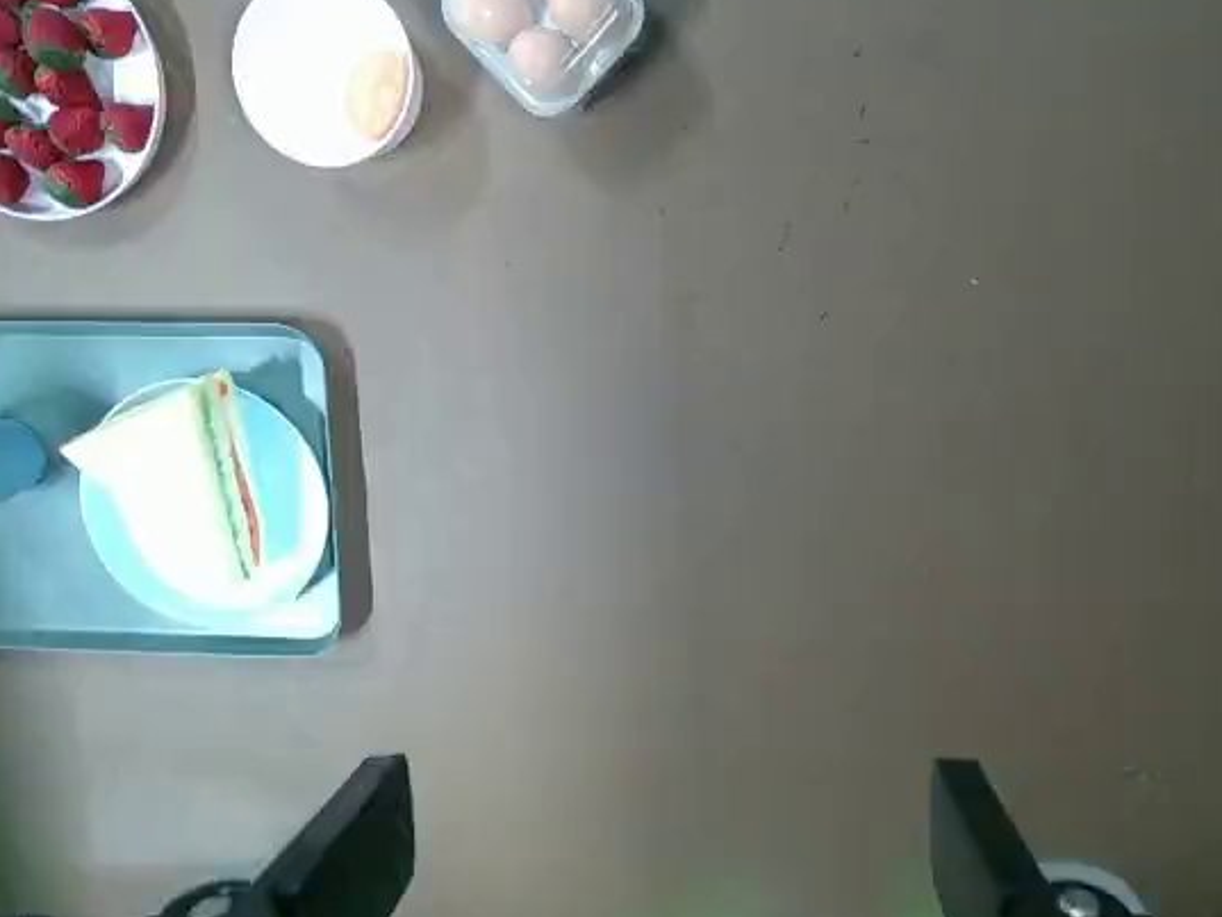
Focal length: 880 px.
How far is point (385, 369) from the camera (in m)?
0.63
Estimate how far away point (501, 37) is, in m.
0.54
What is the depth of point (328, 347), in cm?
62.9
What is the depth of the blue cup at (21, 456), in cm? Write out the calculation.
True size: about 4.9 cm
Edges: (21, 424), (21, 490)
Size in the image = 490 - 424 = 66 px
Distance = focal length * true size / size in the image = 880 * 4.9 / 66 = 65.3 cm
